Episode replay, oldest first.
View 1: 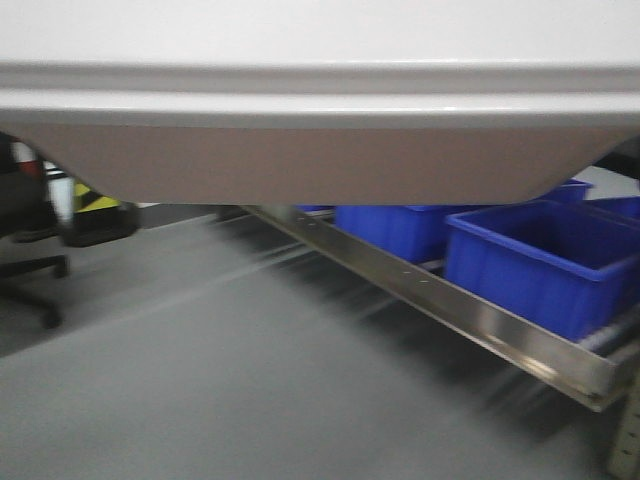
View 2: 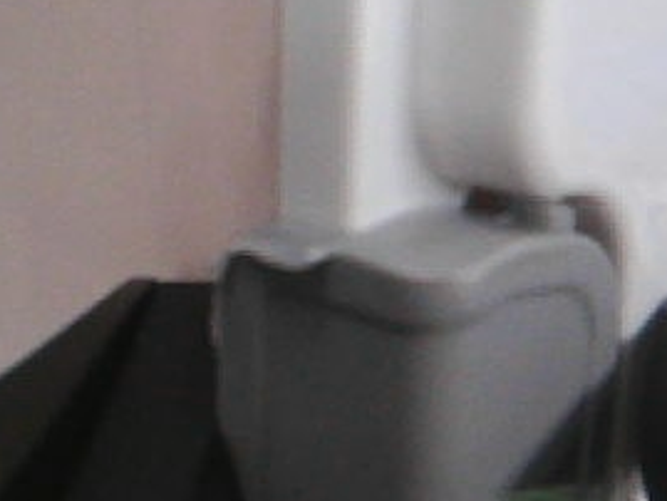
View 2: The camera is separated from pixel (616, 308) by 110 millimeters.
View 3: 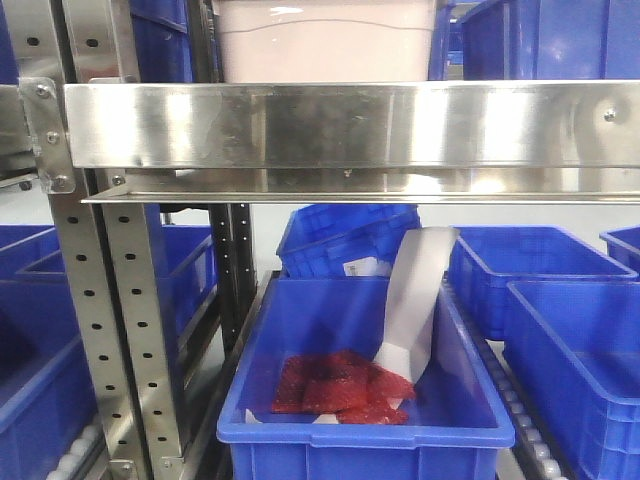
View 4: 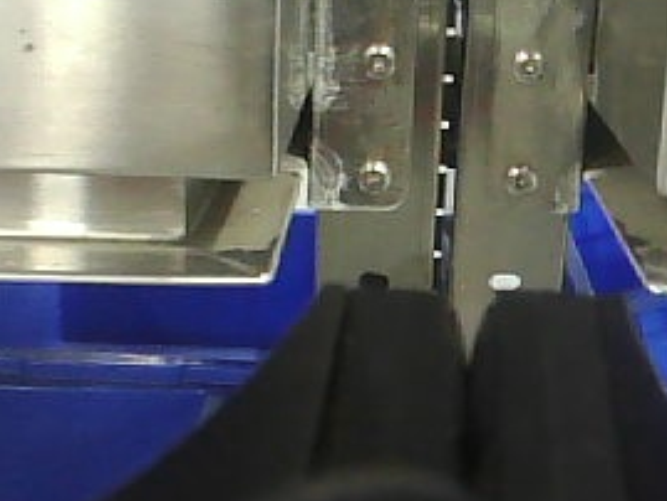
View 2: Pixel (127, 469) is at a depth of 92 millimeters.
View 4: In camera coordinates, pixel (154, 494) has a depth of 82 millimeters.
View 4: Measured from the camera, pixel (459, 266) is 489 millimeters away.
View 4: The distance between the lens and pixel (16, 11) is 330 millimeters.
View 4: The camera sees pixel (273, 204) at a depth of 452 millimeters.
